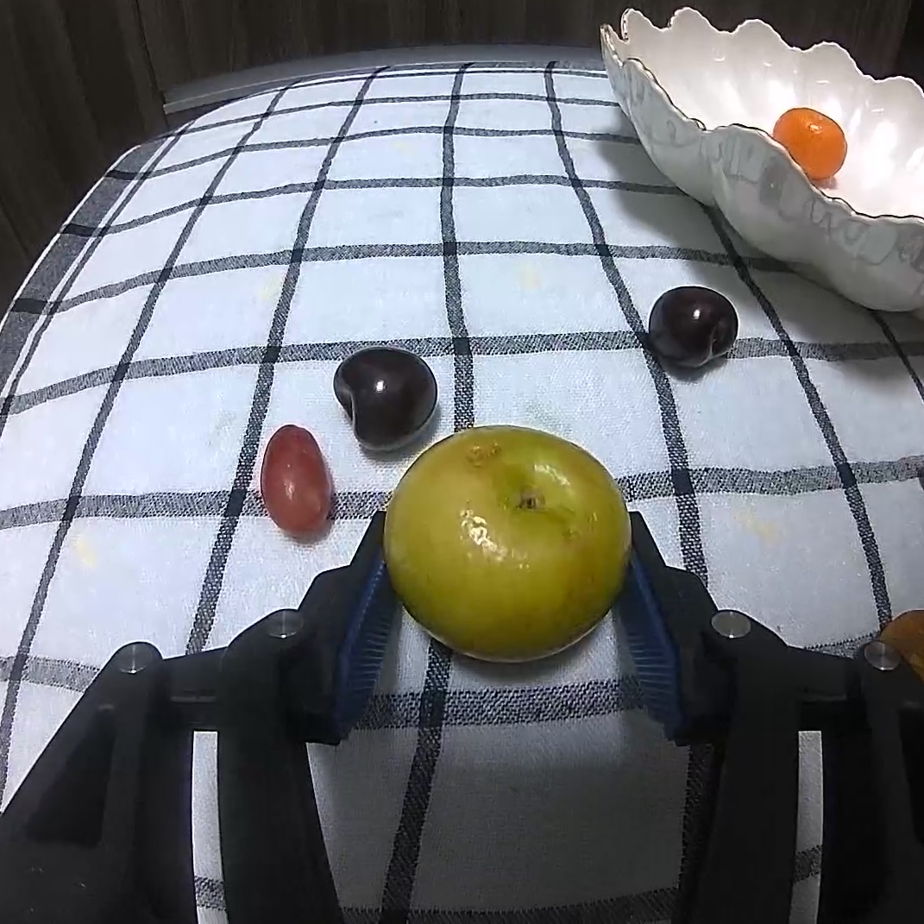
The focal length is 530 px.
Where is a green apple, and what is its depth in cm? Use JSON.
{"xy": [505, 532], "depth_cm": 8.5}
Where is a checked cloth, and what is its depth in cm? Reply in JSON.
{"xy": [480, 216], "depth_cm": 21.4}
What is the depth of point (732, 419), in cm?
15.5
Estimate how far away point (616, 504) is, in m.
0.10
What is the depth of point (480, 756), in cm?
9.5
